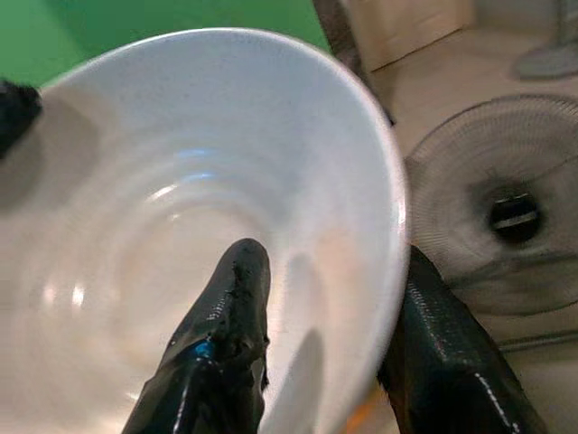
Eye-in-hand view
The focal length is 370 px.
What is the distance between the camera and the spot at (184, 334)?
Options: 0.042 m | 0.066 m
0.066 m
From where this photo was taken, how far away is the spot at (348, 155)?
Options: 0.161 m | 0.102 m
0.102 m
what is distance of the spot at (31, 353) to the camera
Options: 0.131 m | 0.067 m
0.131 m
Distance of the spot at (348, 155) relative to the spot at (427, 279)?
Options: 0.029 m | 0.019 m | 0.044 m
0.044 m
What is the distance between the camera and the spot at (427, 279)?
Options: 0.048 m | 0.034 m | 0.023 m | 0.070 m
0.070 m
Pick the nearer of the spot at (151, 278) and the spot at (234, 35).
Options: the spot at (151, 278) | the spot at (234, 35)
the spot at (234, 35)
Distance between the spot at (31, 353) and the spot at (151, 278) please
Options: 0.047 m | 0.103 m
0.047 m
